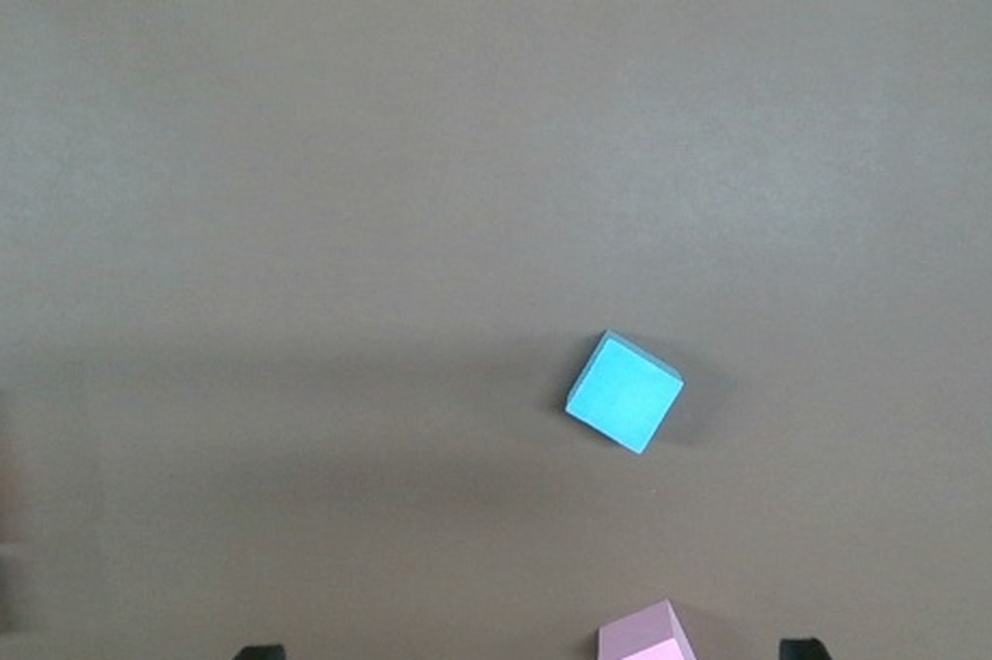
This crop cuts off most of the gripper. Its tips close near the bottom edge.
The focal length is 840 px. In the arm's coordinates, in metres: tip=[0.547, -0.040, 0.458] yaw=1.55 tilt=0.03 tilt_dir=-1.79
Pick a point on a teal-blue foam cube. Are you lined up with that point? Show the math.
Teal-blue foam cube: pixel (626, 389)
Going straight down, the gripper lands at: (588, 371)
Gap right in the picture ~ 0.025 m
Gap up in the picture ~ -0.013 m
Picture right, in the arm's axes = (cos(yaw), sin(yaw)) = (cos(1.55), sin(1.55)) = (0.021, 1.000)
Picture up, in the arm's axes = (-sin(yaw), cos(yaw)) = (-1.000, 0.021)
Move = gap right * picture right + gap up * picture up = 0.025 * (0.021, 1.000) + (-0.013) * (-1.000, 0.021) = (0.014, 0.025) m
Target = tip + move = (0.547, -0.040) + (0.014, 0.025) = (0.561, -0.015) m
Distance to move = sqrt(0.014**2 + 0.025**2) = 0.029 m
Lined up (within 0.02 m)? 0.029 >= 0.02, so no
